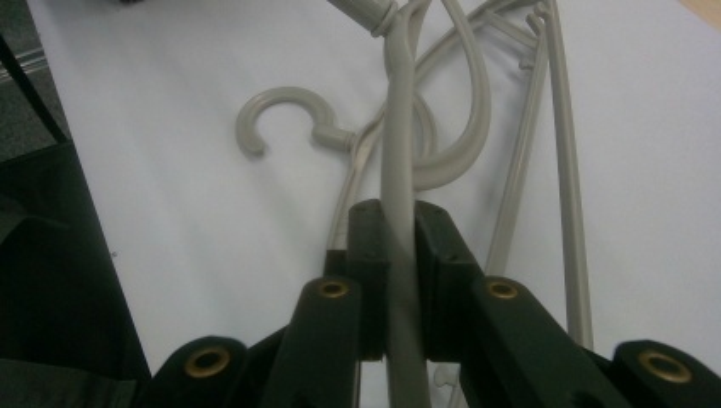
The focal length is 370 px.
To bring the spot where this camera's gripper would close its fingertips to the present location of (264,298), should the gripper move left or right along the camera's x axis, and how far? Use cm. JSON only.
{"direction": "left", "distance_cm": 6.2}

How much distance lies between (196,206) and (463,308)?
194 mm

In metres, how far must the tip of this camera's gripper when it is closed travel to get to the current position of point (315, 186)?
0.130

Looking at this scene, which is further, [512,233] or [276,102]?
[276,102]

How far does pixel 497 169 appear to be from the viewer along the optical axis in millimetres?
249

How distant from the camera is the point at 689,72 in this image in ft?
0.973

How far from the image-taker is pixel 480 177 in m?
0.246

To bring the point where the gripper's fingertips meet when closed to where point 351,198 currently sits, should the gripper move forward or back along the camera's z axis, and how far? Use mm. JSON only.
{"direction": "forward", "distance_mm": 118}

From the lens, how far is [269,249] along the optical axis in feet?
0.712

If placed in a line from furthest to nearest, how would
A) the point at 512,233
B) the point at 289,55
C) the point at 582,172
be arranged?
the point at 289,55 > the point at 582,172 > the point at 512,233

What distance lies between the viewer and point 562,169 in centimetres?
25.2

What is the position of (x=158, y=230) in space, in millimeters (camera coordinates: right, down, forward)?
(-119, 16, 218)

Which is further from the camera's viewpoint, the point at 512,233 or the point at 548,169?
the point at 548,169

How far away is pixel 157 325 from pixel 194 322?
1.9cm

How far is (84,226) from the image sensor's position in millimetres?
295

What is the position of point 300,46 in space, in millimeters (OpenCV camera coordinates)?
(-46, -122, 287)

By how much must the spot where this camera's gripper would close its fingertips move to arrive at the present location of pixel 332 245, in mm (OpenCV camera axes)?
(-25, 17, 101)

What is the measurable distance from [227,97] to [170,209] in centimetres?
9.0

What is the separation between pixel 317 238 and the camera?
22.1 cm

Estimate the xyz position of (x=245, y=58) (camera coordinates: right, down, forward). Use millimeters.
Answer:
(-86, -110, 279)

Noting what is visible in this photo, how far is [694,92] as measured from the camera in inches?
11.31

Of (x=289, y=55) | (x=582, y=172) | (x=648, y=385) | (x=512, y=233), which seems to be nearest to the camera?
(x=648, y=385)

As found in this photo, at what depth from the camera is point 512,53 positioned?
0.971 feet

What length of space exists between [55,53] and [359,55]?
0.738 ft

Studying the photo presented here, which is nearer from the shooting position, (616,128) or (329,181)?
(329,181)

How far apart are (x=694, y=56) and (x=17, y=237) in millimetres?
551

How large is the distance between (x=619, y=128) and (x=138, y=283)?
0.335 m
